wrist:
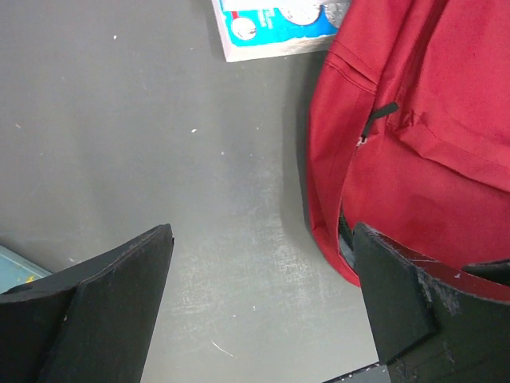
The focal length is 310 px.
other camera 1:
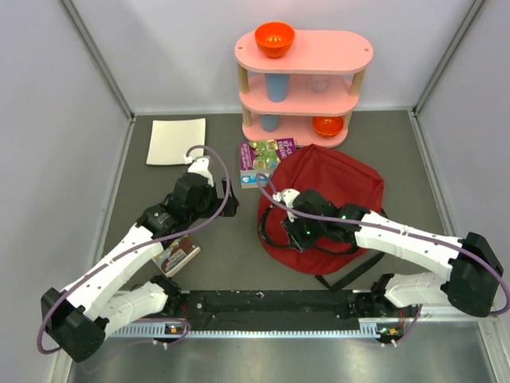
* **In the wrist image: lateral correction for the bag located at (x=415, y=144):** Right.
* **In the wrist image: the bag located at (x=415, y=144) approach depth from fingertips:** 17 centimeters.
